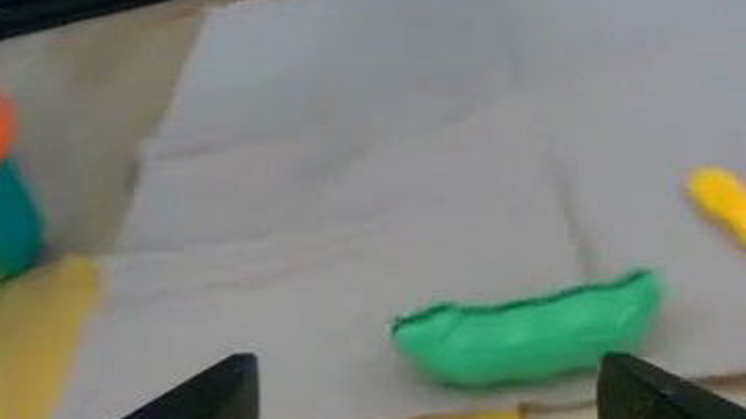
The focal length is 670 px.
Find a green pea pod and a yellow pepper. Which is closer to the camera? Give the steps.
Green pea pod: pixel (534, 339), depth ≈ 22.7 cm
Yellow pepper: pixel (722, 195), depth ≈ 27.7 cm
Compare the depths: 22.7 < 27.7
Answer: green pea pod
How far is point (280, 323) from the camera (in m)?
0.29
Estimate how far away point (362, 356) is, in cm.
26.7
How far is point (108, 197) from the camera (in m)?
0.40
